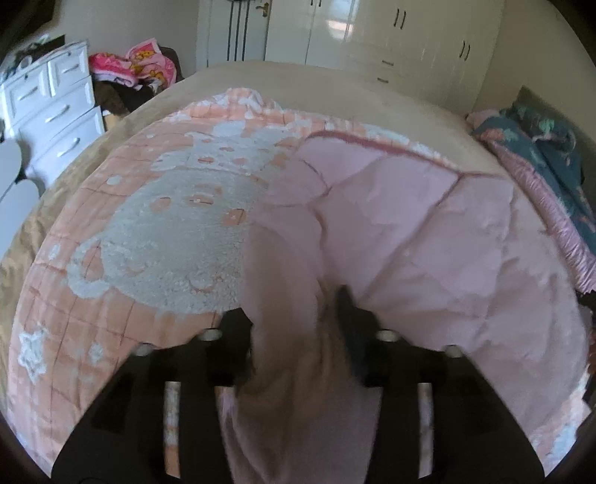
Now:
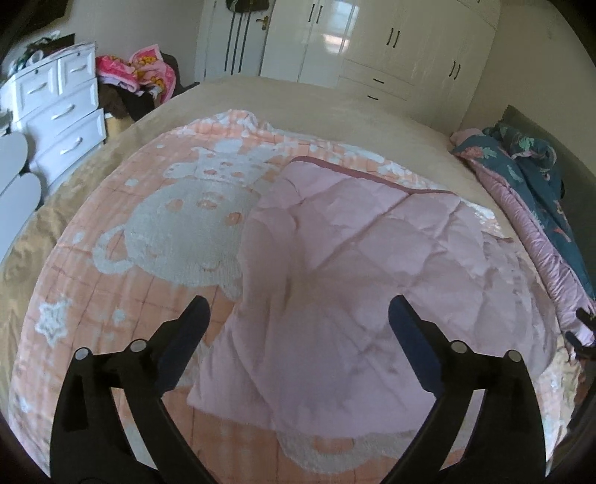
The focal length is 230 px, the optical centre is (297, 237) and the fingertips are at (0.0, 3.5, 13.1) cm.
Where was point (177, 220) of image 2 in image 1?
[163, 223]
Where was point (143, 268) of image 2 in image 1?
[122, 290]
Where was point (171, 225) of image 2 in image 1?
[155, 231]
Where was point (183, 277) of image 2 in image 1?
[170, 301]
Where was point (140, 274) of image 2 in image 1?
[117, 299]
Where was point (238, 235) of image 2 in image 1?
[241, 240]
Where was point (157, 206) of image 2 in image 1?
[140, 206]
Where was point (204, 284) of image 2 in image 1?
[197, 311]
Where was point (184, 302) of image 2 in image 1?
[172, 334]
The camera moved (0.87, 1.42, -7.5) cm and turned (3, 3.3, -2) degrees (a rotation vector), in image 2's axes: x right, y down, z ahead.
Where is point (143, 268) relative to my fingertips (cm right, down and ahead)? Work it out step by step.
Same point in image 1: (122, 290)
Lens distortion: too large to triangulate
Estimated depth ≈ 22.3 cm
Right of the camera ≈ -18.0 cm
Down from the camera ≈ 3.7 cm
From the fingertips = (right, down, depth) - fingertips = (-18.0, 3.7, 22.3) - (0.0, 3.5, 13.1) = (-18.0, 0.2, 9.2) cm
Between the fingers? no
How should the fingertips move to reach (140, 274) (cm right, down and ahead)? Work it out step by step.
Same point in image 1: (117, 299)
Lens distortion: too large to triangulate
Estimated depth ≈ 21.6 cm
Right of the camera ≈ -18.1 cm
Down from the camera ≈ 4.3 cm
From the fingertips = (right, down, depth) - fingertips = (-18.1, 4.3, 21.6) - (0.0, 3.5, 13.1) = (-18.1, 0.8, 8.5) cm
Between the fingers? no
